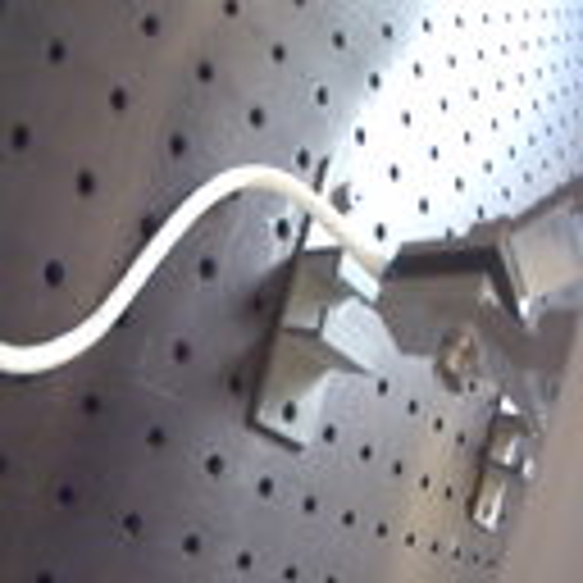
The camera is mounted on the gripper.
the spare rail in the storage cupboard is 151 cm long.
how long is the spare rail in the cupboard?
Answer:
151 cm
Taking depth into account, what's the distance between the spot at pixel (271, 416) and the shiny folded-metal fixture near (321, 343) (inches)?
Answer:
Approximately 1.2 inches.
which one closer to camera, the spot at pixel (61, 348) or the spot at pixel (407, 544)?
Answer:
The spot at pixel (61, 348).
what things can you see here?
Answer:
a white cable, a perforated metal surface, a couple of angular metal fixtures and a grey metal part with a round screw-like piece on it.
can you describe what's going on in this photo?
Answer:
it's a slightly blurry, tilted view of a grey metal surface covered in rows of small dark holes. a white cable curves in from the left towards some grey metal parts, and a couple of angular metal brackets sit on the surface. a bright glare washes out the upper right.
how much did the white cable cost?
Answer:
i can't tell its price from a photo.
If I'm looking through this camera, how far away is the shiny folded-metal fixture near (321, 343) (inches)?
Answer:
Approximately 6.6 inches.
